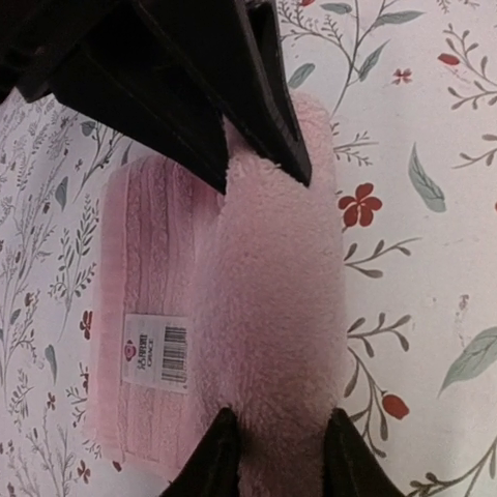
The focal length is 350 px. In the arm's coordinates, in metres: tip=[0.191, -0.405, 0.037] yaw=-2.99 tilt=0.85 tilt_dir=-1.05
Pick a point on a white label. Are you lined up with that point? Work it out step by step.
White label: pixel (154, 361)
Going straight down, the gripper lands at: (283, 422)
Gap right in the image: about -0.077 m
Gap up in the image: about 0.016 m
Image right, in the arm's axes = (cos(yaw), sin(yaw)) = (cos(-2.99), sin(-2.99)) = (-0.989, -0.151)
Image up, in the arm's axes = (-sin(yaw), cos(yaw)) = (0.151, -0.989)
Move = gap right * image right + gap up * image up = -0.077 * (-0.989, -0.151) + 0.016 * (0.151, -0.989) = (0.079, -0.004) m
Target = tip + move = (0.191, -0.405) + (0.079, -0.004) = (0.270, -0.409) m
Distance to move = sqrt(0.079^2 + (-0.004)^2) = 0.079 m
Lined up (within 0.02 m)? 0.079 >= 0.02, so no
